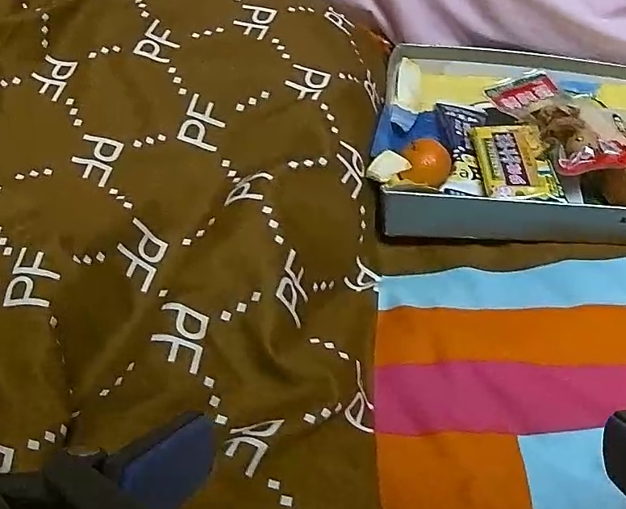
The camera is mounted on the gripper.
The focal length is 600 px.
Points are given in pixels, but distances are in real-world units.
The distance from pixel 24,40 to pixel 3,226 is 5.4 in.
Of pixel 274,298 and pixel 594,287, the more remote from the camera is pixel 594,287.
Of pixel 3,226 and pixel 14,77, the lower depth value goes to pixel 3,226.
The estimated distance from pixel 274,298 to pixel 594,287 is 7.6 in.
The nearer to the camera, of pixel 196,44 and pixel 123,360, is pixel 123,360.
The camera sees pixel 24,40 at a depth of 13.2 in.
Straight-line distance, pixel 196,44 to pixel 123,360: 8.8 in.
